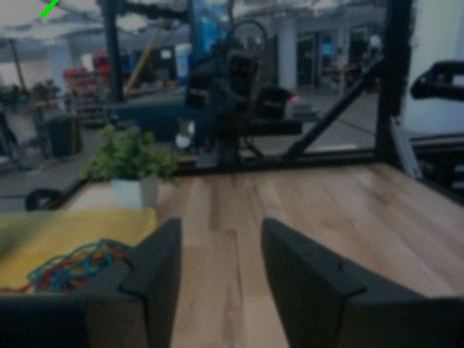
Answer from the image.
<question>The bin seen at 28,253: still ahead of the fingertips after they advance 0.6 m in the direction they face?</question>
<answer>no</answer>
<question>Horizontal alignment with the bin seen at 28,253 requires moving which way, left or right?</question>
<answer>left</answer>
